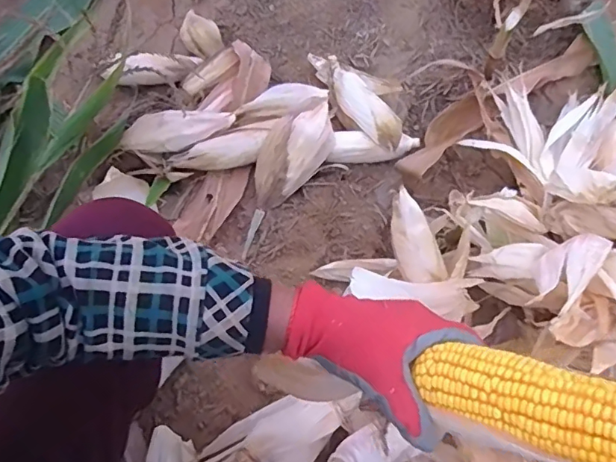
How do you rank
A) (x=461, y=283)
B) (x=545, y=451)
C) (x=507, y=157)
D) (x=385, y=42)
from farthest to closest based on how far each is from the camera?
(x=385, y=42)
(x=507, y=157)
(x=461, y=283)
(x=545, y=451)

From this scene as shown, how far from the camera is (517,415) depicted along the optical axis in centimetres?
30.2

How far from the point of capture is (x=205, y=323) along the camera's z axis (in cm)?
36.0

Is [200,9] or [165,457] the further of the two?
[200,9]

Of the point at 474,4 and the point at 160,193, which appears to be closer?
the point at 160,193

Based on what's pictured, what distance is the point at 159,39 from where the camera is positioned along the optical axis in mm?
1075

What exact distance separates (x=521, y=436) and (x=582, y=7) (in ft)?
3.001

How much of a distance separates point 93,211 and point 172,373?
1.368ft

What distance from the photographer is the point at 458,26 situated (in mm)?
1064

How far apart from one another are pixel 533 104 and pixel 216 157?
609mm

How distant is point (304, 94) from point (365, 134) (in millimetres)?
123

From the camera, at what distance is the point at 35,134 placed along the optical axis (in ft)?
2.688

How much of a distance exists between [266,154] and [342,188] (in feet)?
0.473

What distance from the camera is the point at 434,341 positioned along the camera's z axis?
0.363 m

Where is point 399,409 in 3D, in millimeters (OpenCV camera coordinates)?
(61, 118, 344)

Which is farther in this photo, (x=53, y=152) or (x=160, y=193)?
(x=160, y=193)

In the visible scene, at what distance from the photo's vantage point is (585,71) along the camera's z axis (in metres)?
1.006

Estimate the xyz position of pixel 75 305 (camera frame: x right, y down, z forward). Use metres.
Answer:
(-0.157, 0.050, 0.346)

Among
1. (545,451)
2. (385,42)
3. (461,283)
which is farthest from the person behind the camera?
(385,42)

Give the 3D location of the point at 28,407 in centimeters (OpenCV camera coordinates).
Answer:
(-24.5, 15.4, 44.7)

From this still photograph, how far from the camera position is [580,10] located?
3.111 feet

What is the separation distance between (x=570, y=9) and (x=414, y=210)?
537 millimetres

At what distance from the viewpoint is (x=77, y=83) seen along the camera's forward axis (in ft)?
2.628
